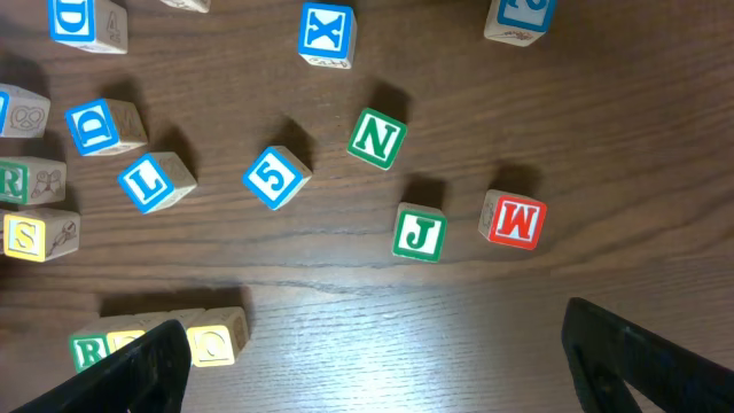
[request] is the camera less than 100 millimeters away from point (397, 158)
[reply] no
[request] How far would I have to move to get from point (163, 94) to point (648, 347) in a straight line? Tell me briefly.
[reply] The Euclidean distance from point (163, 94) to point (648, 347) measures 296 millimeters.
[request] What's the camera depth reading for point (506, 382)? Tell me briefly.
[reply] The estimated depth of point (506, 382) from the camera is 279 millimeters.
[request] Report the depth value at point (181, 328). Tell me briefly.
[reply] From the viewpoint of this photo, point (181, 328) is 95 millimeters away.
[request] How much farther into the scene does point (473, 308) lie than point (648, 347)? Tell me briefly.
[reply] In this image, point (473, 308) is behind point (648, 347) by roughly 204 millimeters.
[request] Is point (163, 94) nearer than 420 millimeters to the camera or not?
[reply] yes
